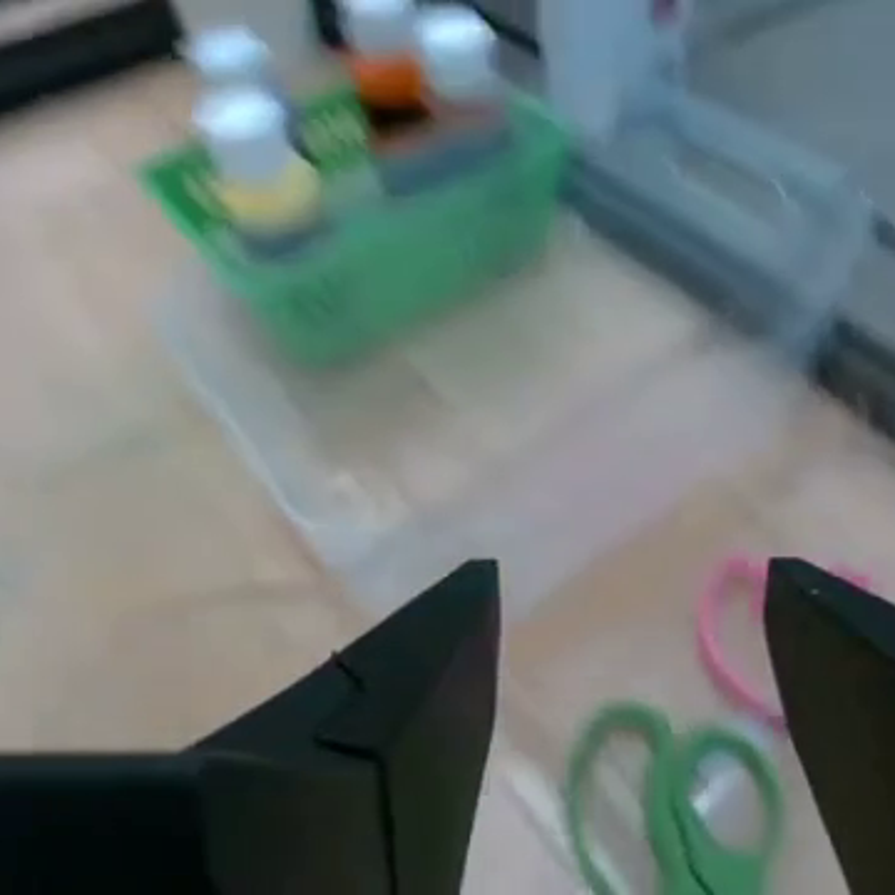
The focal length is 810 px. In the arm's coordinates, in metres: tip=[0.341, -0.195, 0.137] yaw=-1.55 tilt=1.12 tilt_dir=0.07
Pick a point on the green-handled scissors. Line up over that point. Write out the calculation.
Green-handled scissors: pixel (717, 858)
Where the gripper would land: (644, 870)
Offset right in the picture: about 0.018 m
Offset up in the picture: about 0.001 m
Picture right, in the arm's axes = (cos(yaw), sin(yaw)) = (cos(-1.55), sin(-1.55)) = (0.021, -1.000)
Picture up, in the arm's axes = (-sin(yaw), cos(yaw)) = (1.000, 0.021)
Move = offset right * picture right + offset up * picture up = 0.018 * (0.021, -1.000) + 0.001 * (1.000, 0.021) = (0.001, -0.018) m
Goal = tip + move = (0.341, -0.195) + (0.001, -0.018) = (0.342, -0.213) m
Distance to move = sqrt(0.001^2 + (-0.018)^2) = 0.018 m
Lined up already (within 0.02 m)? 0.018 < 0.02, so yes
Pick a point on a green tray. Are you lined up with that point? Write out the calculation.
Green tray: pixel (408, 252)
Where the gripper would land: (644, 870)
Offset right in the picture: about -0.074 m
Offset up in the picture: about 0.203 m
Picture right, in the arm's axes = (cos(yaw), sin(yaw)) = (cos(-1.55), sin(-1.55)) = (0.021, -1.000)
Picture up, in the arm's axes = (-sin(yaw), cos(yaw)) = (1.000, 0.021)
Move = offset right * picture right + offset up * picture up = -0.074 * (0.021, -1.000) + 0.203 * (1.000, 0.021) = (0.201, 0.078) m
Goal = tip + move = (0.341, -0.195) + (0.201, 0.078) = (0.542, -0.117) m
Distance to move = sqrt(0.201^2 + 0.078^2) = 0.216 m
Lined up (within 0.02 m)? 0.216 >= 0.02, so no
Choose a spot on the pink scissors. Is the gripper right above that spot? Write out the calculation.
Pink scissors: pixel (744, 570)
Where the gripper would land: (644, 870)
Offset right in the picture: about 0.038 m
Offset up in the picture: about 0.085 m
Picture right, in the arm's axes = (cos(yaw), sin(yaw)) = (cos(-1.55), sin(-1.55)) = (0.021, -1.000)
Picture up, in the arm's axes = (-sin(yaw), cos(yaw)) = (1.000, 0.021)
Move = offset right * picture right + offset up * picture up = 0.038 * (0.021, -1.000) + 0.085 * (1.000, 0.021) = (0.086, -0.036) m
Goal = tip + move = (0.341, -0.195) + (0.086, -0.036) = (0.427, -0.231) m
Distance to move = sqrt(0.086^2 + (-0.036)^2) = 0.093 m
Lined up (within 0.02 m)? 0.093 >= 0.02, so no
